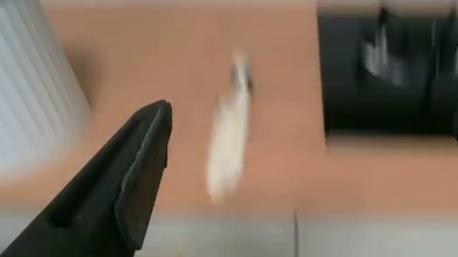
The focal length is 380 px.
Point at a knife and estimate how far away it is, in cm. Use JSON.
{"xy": [228, 129], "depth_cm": 50.5}
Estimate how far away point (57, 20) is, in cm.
78.2
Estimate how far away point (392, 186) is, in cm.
45.3
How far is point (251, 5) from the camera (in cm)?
83.9
